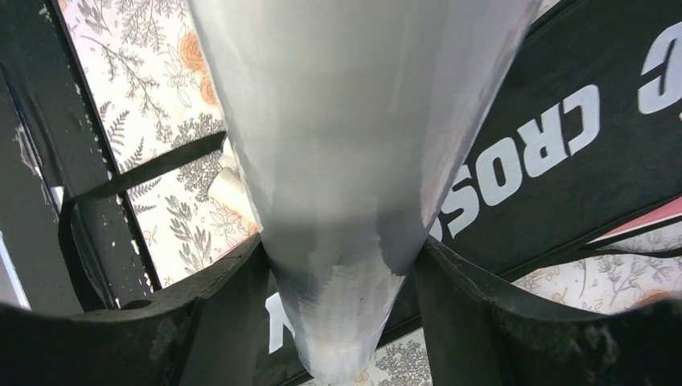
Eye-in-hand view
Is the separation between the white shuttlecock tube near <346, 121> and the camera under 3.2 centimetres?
No
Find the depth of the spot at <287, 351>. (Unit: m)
0.318 metres
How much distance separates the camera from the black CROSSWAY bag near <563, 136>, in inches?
12.2 inches
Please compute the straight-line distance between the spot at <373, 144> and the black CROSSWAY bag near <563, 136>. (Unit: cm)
30.9 centimetres
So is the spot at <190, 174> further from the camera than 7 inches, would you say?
Yes
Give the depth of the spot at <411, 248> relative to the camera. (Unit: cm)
11.4 centimetres
